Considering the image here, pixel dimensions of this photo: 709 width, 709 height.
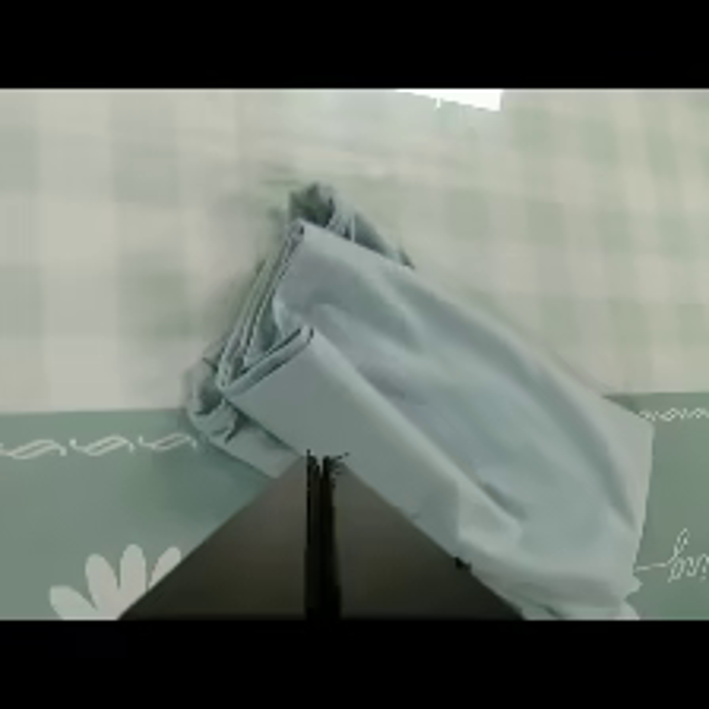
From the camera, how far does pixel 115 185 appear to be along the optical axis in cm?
42.1

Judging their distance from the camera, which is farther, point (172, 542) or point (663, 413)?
point (663, 413)

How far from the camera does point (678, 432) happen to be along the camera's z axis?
0.613 m

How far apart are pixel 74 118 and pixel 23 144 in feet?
0.107

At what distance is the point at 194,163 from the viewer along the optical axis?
1.467 feet

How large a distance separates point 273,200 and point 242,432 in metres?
0.145

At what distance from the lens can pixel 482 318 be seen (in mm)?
531

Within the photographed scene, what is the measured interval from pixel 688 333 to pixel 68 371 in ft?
1.658

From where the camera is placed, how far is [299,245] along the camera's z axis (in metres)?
0.454

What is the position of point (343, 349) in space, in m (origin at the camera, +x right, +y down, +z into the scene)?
(0.008, -0.010, 0.471)

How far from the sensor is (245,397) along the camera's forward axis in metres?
0.423

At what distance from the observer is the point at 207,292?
0.435 m

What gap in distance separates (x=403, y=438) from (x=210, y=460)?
0.120 m

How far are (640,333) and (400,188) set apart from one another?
0.242 m

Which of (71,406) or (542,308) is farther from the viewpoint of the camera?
(542,308)

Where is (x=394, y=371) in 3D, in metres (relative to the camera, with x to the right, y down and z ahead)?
(0.041, 0.003, 0.487)

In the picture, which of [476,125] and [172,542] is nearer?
[172,542]

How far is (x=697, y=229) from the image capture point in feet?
2.211

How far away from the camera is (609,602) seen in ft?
1.776

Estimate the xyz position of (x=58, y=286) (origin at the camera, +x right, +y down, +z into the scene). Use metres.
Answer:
(-0.141, -0.042, 0.395)

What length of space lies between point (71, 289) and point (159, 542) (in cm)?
14.0
